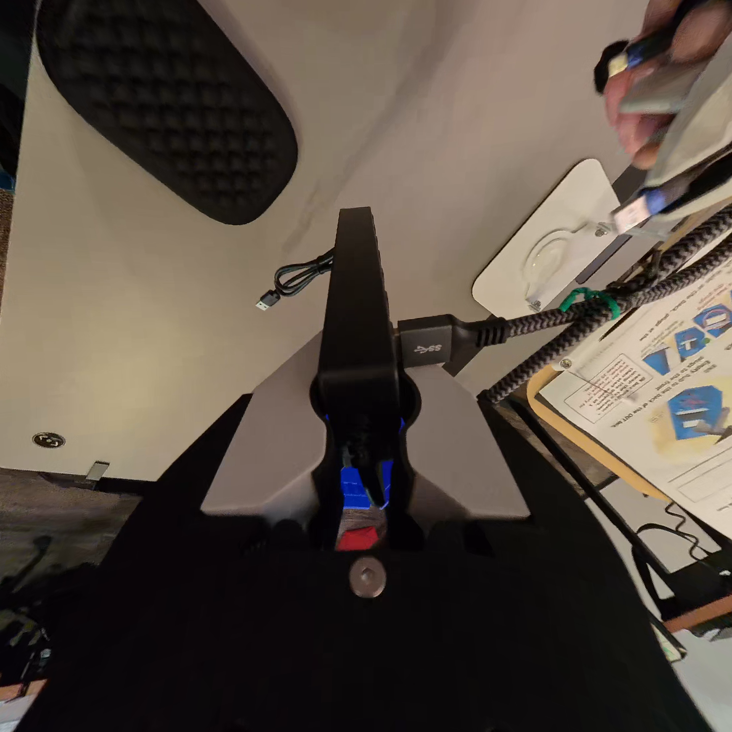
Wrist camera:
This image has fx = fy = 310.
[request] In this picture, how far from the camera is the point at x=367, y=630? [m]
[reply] about 0.044 metres
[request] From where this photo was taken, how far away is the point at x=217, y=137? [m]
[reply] about 0.277 metres
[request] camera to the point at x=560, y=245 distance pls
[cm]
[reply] about 46.2 centimetres
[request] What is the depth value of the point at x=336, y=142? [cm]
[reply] about 31.8 centimetres
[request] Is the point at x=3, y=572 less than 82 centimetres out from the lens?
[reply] nope
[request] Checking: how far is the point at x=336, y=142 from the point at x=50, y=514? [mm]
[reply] about 2258 millimetres
